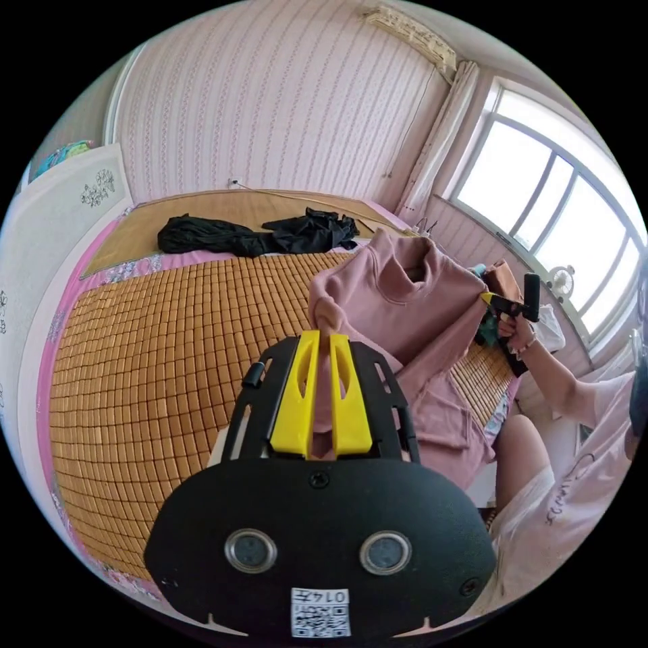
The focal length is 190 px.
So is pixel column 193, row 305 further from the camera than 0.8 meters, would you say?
no
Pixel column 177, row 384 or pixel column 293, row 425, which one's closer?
pixel column 293, row 425
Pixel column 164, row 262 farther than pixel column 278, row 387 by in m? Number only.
0.422
